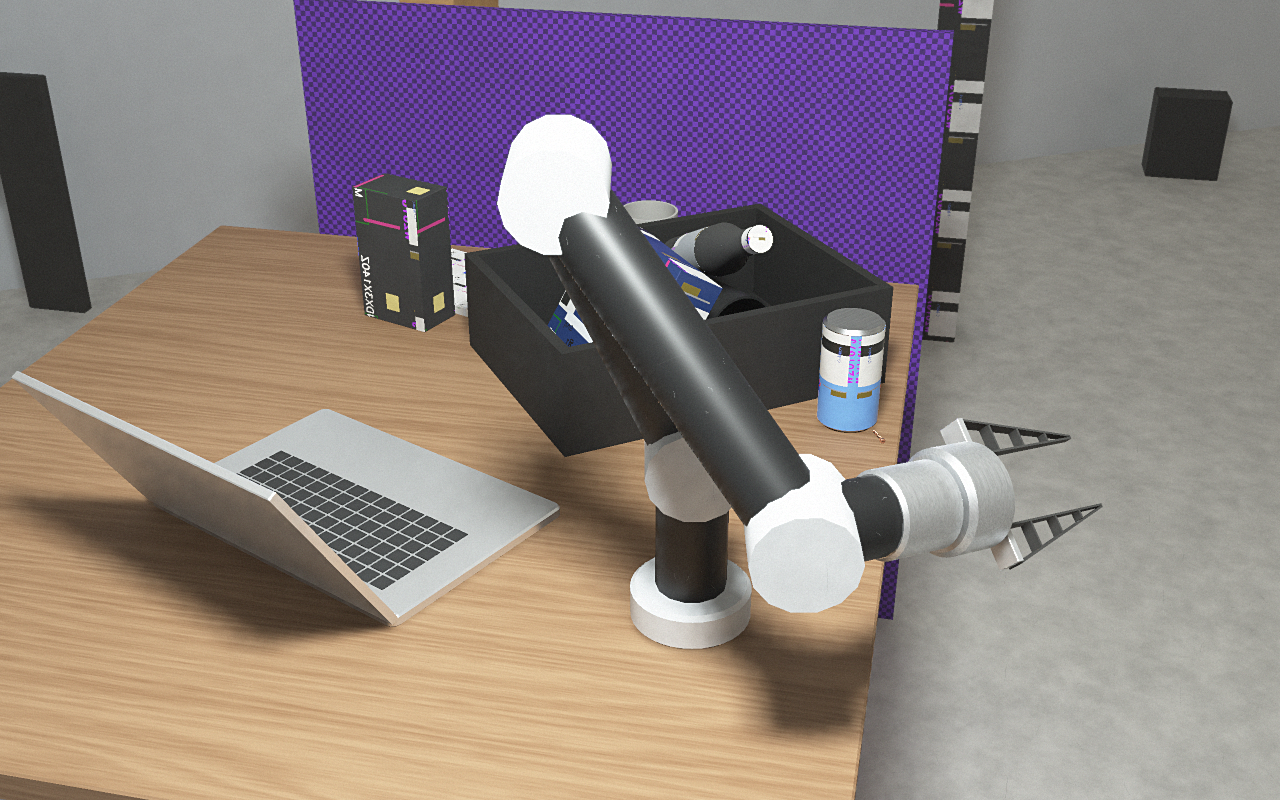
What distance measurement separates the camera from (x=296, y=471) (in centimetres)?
142.7

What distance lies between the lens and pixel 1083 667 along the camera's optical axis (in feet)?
7.96

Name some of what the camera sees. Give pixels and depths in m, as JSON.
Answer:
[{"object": "box", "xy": [404, 251], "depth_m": 1.712}, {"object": "laptop", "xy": [339, 489], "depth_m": 1.399}]

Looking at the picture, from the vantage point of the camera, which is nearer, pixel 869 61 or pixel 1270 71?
pixel 869 61

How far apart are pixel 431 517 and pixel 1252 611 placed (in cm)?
181.1

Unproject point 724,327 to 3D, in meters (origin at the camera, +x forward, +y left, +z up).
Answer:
(1.496, -0.090, 0.077)

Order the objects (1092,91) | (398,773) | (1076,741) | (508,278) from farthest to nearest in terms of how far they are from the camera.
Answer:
(1092,91)
(1076,741)
(508,278)
(398,773)

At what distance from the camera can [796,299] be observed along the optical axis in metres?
1.75

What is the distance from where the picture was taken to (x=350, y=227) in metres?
2.42

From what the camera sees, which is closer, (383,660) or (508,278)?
(383,660)

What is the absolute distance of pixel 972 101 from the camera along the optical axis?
10.764 ft

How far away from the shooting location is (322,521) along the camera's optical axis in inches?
52.96

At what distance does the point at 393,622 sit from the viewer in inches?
47.72

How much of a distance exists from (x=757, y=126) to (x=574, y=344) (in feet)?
2.37

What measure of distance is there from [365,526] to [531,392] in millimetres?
276

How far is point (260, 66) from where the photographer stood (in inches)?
151.23

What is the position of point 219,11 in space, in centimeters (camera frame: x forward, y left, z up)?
(374.2, 111.5, 103.0)

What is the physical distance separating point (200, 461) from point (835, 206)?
1338 mm
